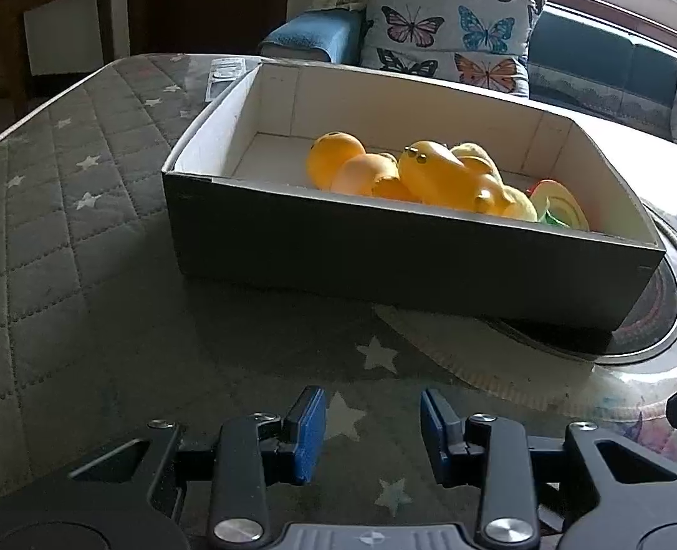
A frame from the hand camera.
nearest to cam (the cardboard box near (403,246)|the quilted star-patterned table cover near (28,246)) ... The cardboard box.
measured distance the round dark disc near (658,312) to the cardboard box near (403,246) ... 21 cm.
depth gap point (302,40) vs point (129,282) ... 91 cm.
